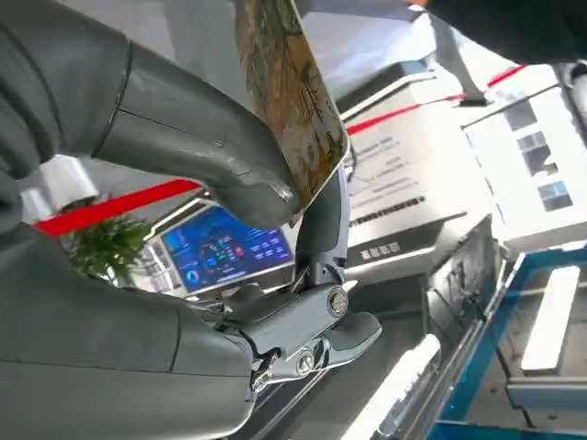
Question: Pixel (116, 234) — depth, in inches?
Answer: ~111 inches

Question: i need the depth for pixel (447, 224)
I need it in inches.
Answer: ~213 inches

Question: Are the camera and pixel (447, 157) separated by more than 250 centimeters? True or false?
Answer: true

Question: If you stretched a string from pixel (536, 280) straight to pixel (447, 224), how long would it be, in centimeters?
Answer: ~172 centimeters

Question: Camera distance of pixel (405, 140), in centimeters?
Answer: ~540 centimeters

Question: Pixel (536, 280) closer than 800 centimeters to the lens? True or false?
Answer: true

